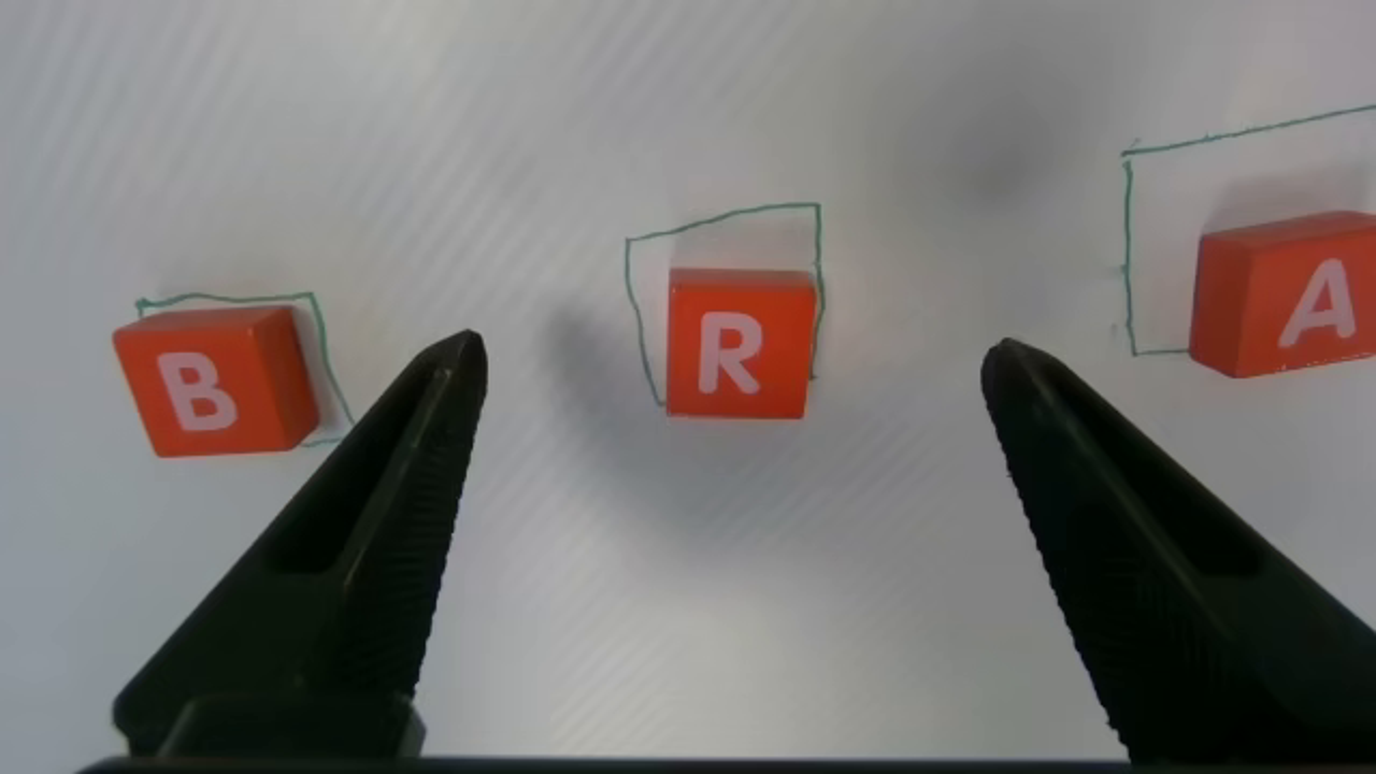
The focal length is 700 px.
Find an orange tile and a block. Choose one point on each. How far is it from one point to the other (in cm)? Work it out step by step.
Orange tile: at (1286, 271), depth ≈ 13.9 cm
Block: at (211, 364), depth ≈ 14.2 cm
Offset in the image plane ≈ 22.0 cm
Depth offset = 14.2 - 13.9 = 0.3 cm
Straight-line distance = √(offset in the image plane² + depth offset²) = √(22.0² + 0.3²) = 22.0 cm
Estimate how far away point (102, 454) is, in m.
0.165
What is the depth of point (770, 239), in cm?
14.9
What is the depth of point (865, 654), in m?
0.191
